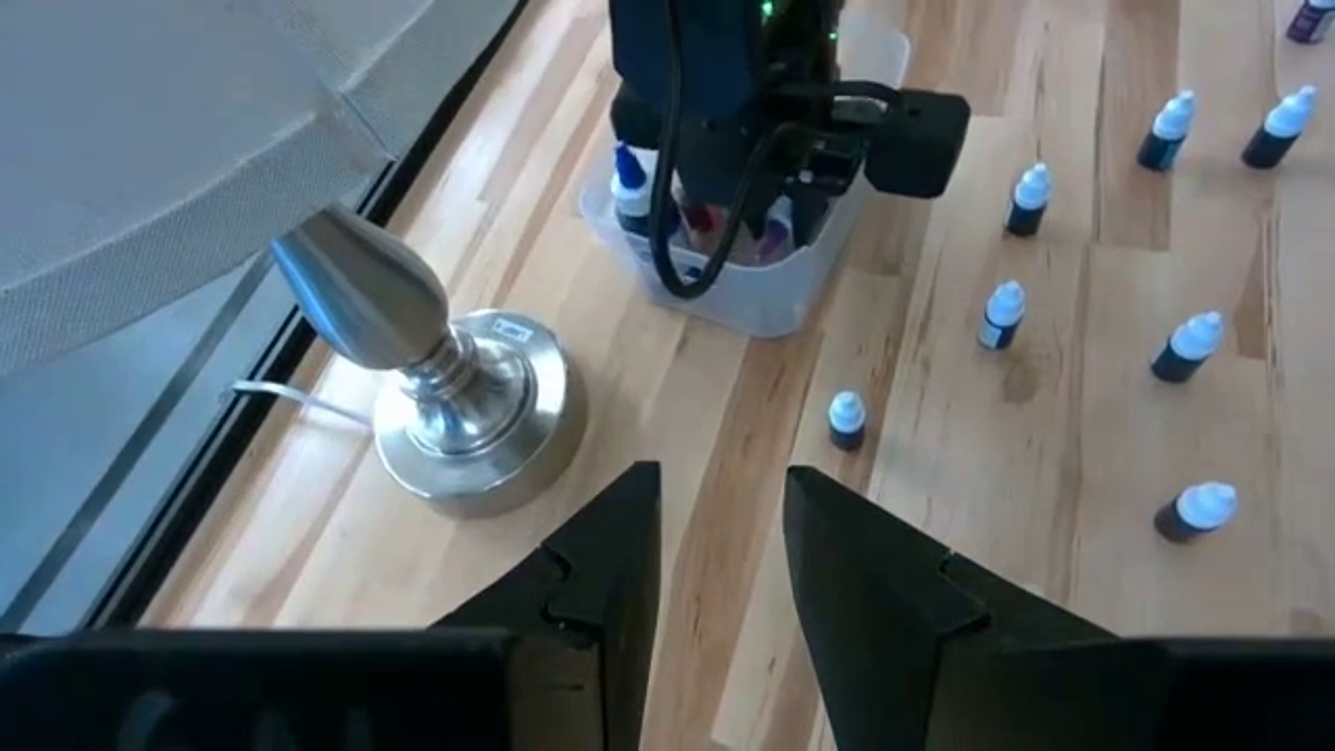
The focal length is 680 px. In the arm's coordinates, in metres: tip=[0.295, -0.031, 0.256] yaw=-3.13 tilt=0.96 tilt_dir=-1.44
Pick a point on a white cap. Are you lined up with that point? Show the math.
White cap: pixel (1206, 503)
Spot straight below the gripper: (791, 722)
Gap right in the image ≈ 0.189 m
Gap up in the image ≈ 0.073 m
Image right, in the arm's axes = (cos(yaw), sin(yaw)) = (cos(-3.13), sin(-3.13)) = (-1.000, -0.012)
Image up, in the arm's axes = (-sin(yaw), cos(yaw)) = (0.012, -1.000)
Move = gap right × image right + gap up × image up = 0.189 × (-1.000, -0.012) + 0.073 × (0.012, -1.000) = (-0.188, -0.075) m
Goal = tip + move = (0.295, -0.031) + (-0.188, -0.075) = (0.107, -0.106) m
Distance to move = √((-0.188)² + (-0.075)²) = 0.202 m
Lined up (within 0.02 m)? 0.202 ≥ 0.02, so no
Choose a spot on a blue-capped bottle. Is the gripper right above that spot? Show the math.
Blue-capped bottle: pixel (1171, 128)
Spot straight below the gripper: (791, 722)
Gap right in the image ≈ 0.256 m
Gap up in the image ≈ 0.299 m
Image right, in the arm's axes = (cos(yaw), sin(yaw)) = (cos(-3.13), sin(-3.13)) = (-1.000, -0.012)
Image up, in the arm's axes = (-sin(yaw), cos(yaw)) = (0.012, -1.000)
Move = gap right × image right + gap up × image up = 0.256 × (-1.000, -0.012) + 0.299 × (0.012, -1.000) = (-0.252, -0.302) m
Goal = tip + move = (0.295, -0.031) + (-0.252, -0.302) = (0.043, -0.333) m
Distance to move = √((-0.252)² + (-0.302)²) = 0.393 m
Lined up (within 0.02 m)? 0.393 ≥ 0.02, so no
